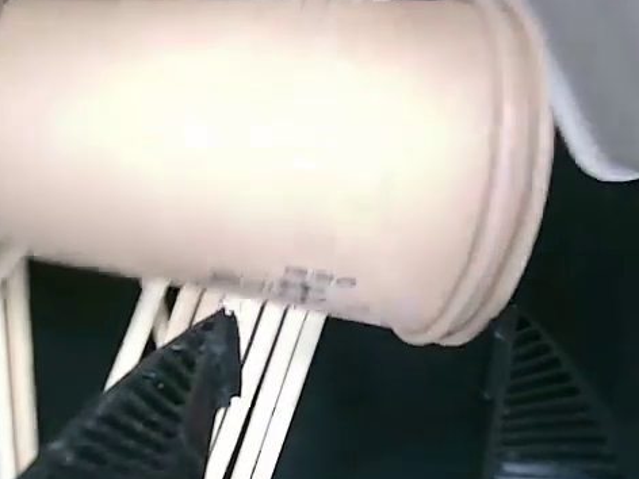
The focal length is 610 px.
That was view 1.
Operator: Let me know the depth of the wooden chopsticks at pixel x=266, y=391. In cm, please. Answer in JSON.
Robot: {"answer_cm": 18.6}
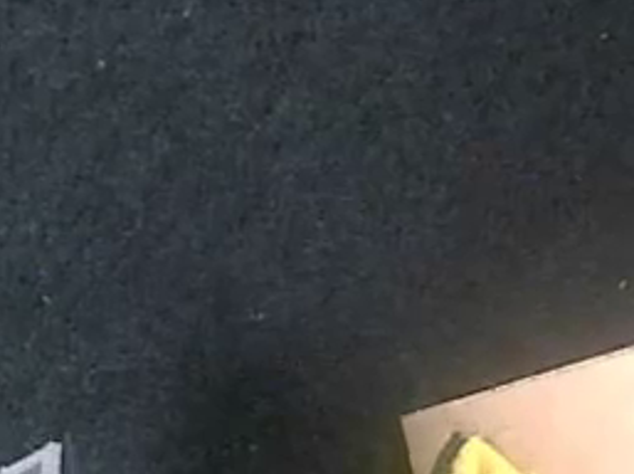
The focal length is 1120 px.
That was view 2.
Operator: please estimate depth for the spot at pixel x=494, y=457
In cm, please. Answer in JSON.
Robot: {"answer_cm": 13.0}
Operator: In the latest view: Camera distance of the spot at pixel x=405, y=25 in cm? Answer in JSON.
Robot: {"answer_cm": 15.5}
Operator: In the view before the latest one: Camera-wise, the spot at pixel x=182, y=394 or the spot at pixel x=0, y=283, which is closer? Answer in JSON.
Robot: {"answer": "spot at pixel x=182, y=394"}
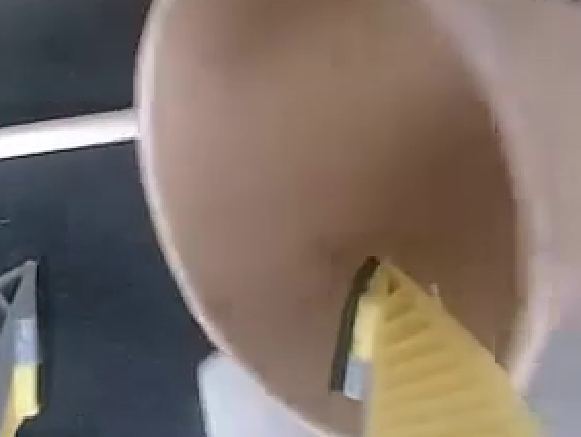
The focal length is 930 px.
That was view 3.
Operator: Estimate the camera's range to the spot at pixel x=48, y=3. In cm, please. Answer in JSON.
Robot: {"answer_cm": 17.5}
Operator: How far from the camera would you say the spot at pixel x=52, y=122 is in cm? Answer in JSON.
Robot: {"answer_cm": 18.7}
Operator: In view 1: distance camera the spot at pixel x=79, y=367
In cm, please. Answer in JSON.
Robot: {"answer_cm": 17.4}
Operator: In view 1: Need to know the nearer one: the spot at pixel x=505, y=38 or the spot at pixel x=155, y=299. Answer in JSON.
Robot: {"answer": "spot at pixel x=505, y=38"}
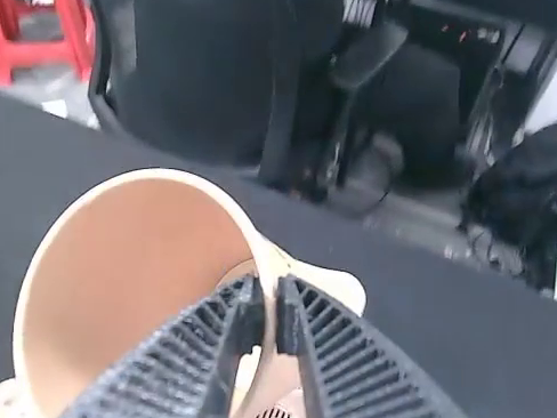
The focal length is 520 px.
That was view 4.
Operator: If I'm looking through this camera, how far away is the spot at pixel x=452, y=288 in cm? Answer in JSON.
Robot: {"answer_cm": 45.6}
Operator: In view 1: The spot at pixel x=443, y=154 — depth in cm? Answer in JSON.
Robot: {"answer_cm": 11.3}
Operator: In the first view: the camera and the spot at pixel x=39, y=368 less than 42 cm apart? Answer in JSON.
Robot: {"answer": true}
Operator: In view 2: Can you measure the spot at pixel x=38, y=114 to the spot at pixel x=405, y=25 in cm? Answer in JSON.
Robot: {"answer_cm": 5.0}
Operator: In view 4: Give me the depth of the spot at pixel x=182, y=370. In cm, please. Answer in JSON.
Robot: {"answer_cm": 9.5}
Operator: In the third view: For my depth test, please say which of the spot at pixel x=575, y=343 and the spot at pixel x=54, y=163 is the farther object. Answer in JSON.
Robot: {"answer": "spot at pixel x=575, y=343"}
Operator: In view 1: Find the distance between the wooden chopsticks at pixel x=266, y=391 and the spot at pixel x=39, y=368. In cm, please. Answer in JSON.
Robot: {"answer_cm": 6.6}
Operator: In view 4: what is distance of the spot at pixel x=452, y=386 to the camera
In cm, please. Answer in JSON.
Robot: {"answer_cm": 40.3}
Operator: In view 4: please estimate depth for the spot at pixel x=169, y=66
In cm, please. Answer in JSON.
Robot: {"answer_cm": 75.6}
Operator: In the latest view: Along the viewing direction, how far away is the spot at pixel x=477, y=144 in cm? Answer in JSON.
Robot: {"answer_cm": 122.6}
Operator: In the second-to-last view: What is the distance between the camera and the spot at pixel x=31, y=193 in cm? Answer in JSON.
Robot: {"answer_cm": 19.4}
